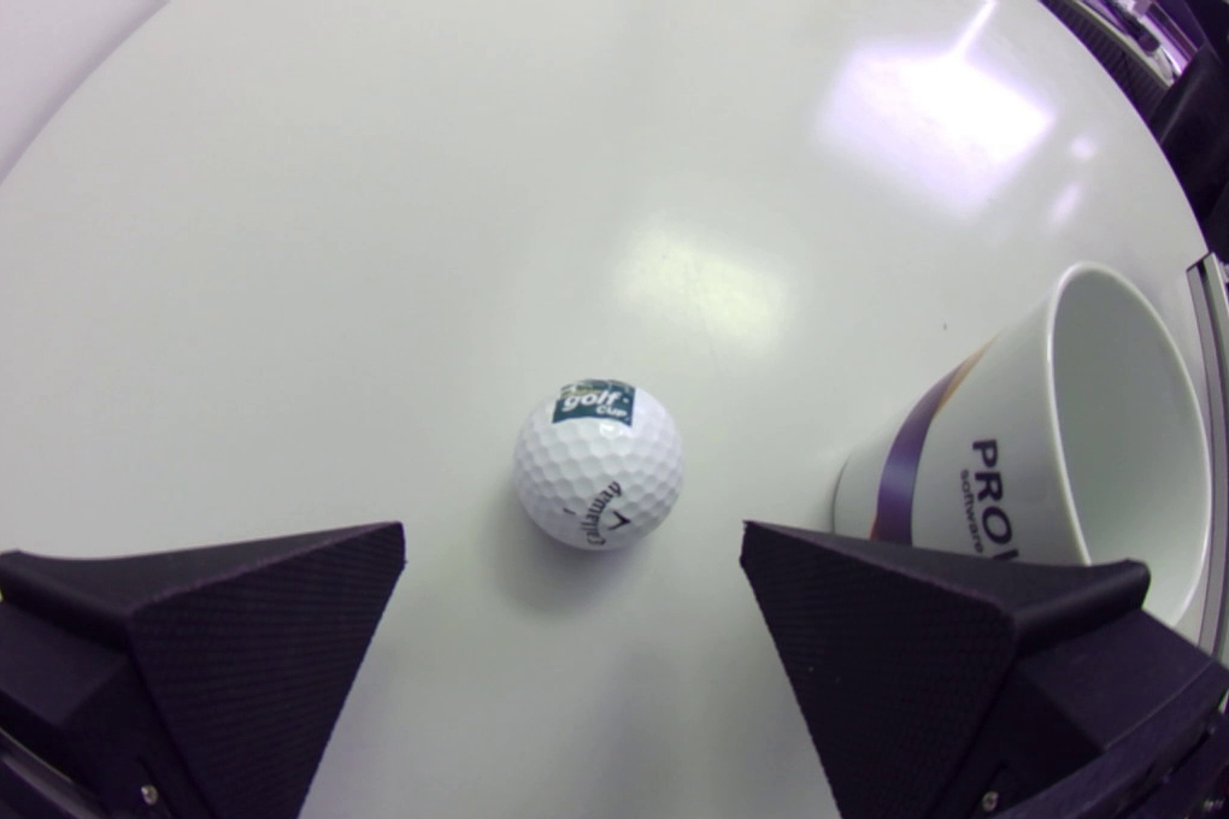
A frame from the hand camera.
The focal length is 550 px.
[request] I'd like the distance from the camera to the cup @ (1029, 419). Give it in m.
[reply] The cup @ (1029, 419) has a depth from the camera of 0.072 m.
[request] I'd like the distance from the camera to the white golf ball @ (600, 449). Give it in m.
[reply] The white golf ball @ (600, 449) has a depth from the camera of 0.120 m.
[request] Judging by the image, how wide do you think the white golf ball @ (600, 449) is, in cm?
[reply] The span of the white golf ball @ (600, 449) from edge to edge is 4.0 cm.
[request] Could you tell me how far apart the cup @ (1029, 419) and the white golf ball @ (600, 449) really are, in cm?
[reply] In the real scene, the cup @ (1029, 419) and the white golf ball @ (600, 449) are separated by 9.0 cm, point to point.
